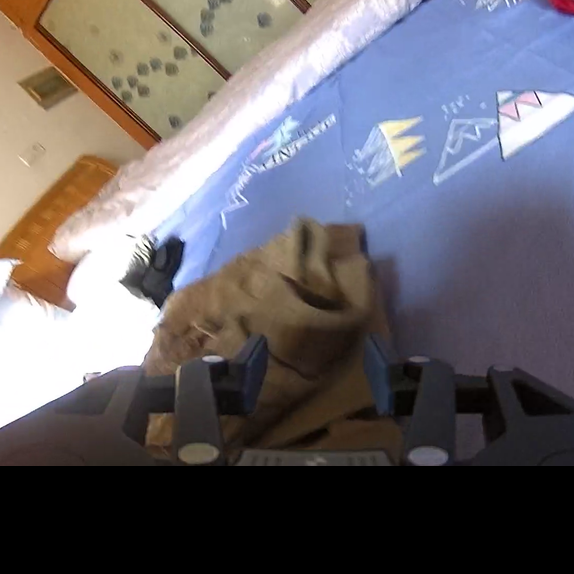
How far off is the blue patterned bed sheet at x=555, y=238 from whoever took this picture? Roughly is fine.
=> 0.2 meters
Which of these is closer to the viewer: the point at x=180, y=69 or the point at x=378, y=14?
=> the point at x=378, y=14
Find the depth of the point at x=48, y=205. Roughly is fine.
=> 1.7 meters
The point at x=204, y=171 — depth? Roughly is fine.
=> 1.0 meters
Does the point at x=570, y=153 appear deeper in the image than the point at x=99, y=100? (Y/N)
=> N
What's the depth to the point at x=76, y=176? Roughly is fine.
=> 1.9 meters
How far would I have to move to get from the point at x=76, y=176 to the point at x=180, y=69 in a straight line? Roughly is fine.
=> 1.0 meters
